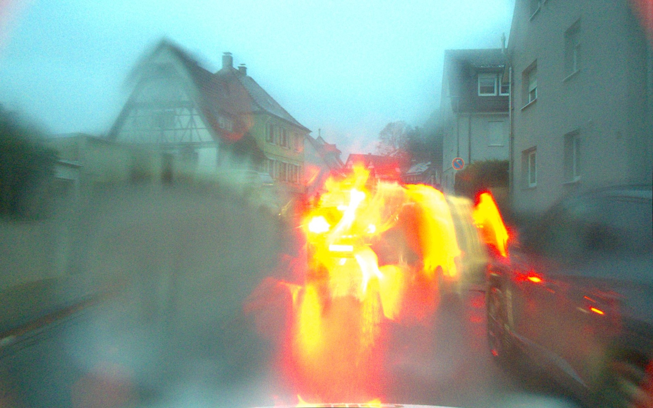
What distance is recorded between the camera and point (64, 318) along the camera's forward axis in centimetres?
689

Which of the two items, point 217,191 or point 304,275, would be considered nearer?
point 304,275

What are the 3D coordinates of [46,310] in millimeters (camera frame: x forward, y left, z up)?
(6948, 3616, -1324)

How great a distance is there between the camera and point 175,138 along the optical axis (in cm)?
3572

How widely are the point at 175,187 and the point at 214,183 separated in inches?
86.5

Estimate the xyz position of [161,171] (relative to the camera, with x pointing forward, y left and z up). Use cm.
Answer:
(3000, 930, 153)

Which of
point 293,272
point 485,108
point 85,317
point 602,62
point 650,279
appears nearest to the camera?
point 650,279

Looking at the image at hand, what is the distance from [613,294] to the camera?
3311mm

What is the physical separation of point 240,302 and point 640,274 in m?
6.22

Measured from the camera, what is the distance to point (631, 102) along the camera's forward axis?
11403mm

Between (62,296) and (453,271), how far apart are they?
848 centimetres

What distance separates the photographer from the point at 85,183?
2261cm

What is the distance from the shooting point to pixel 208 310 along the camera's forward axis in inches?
304

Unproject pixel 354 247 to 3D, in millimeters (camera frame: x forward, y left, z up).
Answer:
(11740, -483, -952)

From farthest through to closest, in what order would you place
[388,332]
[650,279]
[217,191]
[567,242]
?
[217,191] → [388,332] → [567,242] → [650,279]

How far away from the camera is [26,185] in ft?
30.8

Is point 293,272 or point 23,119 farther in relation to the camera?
point 293,272

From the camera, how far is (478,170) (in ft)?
70.9

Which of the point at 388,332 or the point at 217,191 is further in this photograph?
the point at 217,191

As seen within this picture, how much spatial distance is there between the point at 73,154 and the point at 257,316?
18.0 meters

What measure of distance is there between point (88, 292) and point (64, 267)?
191cm

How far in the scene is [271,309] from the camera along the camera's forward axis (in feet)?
25.9

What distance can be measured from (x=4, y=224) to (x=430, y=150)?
21481 millimetres
